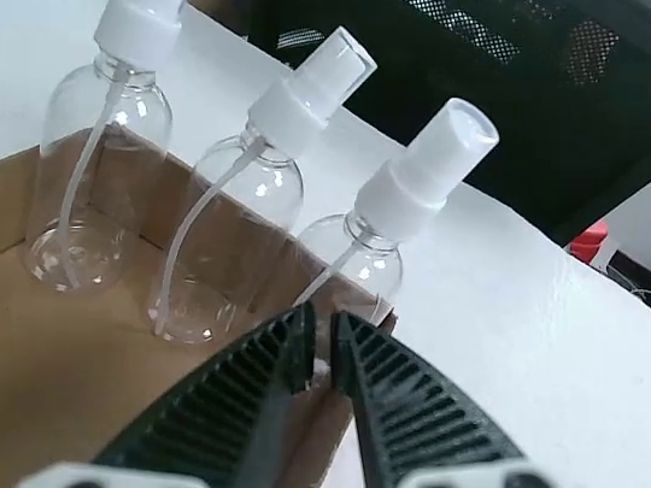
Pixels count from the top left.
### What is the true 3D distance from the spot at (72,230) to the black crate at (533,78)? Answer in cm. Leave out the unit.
44

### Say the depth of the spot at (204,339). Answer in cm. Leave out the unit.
26

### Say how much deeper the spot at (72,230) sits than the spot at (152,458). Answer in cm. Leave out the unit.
15

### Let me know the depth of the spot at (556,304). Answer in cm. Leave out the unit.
41

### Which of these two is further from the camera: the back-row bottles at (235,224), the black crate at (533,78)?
black crate

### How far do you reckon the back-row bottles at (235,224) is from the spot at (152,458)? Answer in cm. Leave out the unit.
13

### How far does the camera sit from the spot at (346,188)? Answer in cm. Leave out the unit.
41

